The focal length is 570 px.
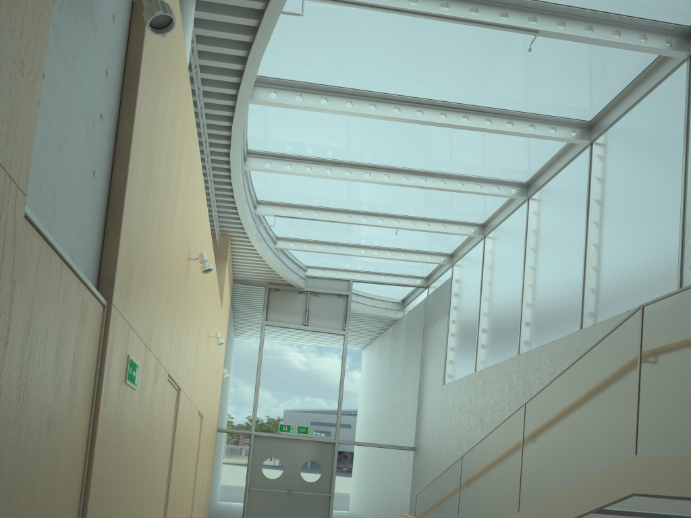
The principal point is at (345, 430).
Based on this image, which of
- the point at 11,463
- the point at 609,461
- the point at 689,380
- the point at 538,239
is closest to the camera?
the point at 11,463

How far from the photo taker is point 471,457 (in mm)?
6422

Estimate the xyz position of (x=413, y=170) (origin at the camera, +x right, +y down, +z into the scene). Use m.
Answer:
(1.05, -4.00, 8.84)

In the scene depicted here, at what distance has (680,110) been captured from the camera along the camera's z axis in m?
5.94

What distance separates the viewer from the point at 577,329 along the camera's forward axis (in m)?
7.42

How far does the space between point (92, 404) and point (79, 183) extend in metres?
0.91

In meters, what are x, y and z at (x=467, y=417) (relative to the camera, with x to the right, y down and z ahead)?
(2.30, -0.24, 10.75)

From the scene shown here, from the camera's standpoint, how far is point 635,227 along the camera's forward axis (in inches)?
255

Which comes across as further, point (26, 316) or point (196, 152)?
point (196, 152)

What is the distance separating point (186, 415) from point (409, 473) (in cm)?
843

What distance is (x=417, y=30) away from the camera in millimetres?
5898

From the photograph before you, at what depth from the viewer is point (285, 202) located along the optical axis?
10.1 m

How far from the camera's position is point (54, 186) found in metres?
1.96

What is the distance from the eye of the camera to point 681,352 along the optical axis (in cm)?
342

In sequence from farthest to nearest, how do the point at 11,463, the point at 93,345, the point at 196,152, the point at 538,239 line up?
1. the point at 538,239
2. the point at 196,152
3. the point at 93,345
4. the point at 11,463

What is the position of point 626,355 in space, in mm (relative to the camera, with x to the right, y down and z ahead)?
(1923, -516, 3922)

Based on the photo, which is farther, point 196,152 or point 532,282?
point 532,282

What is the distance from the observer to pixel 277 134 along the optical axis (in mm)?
7938

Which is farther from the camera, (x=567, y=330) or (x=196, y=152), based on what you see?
(x=567, y=330)

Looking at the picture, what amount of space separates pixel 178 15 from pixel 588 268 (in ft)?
18.5

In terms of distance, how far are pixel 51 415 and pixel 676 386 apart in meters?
3.34

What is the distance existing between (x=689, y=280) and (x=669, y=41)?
262cm

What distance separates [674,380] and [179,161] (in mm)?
3589
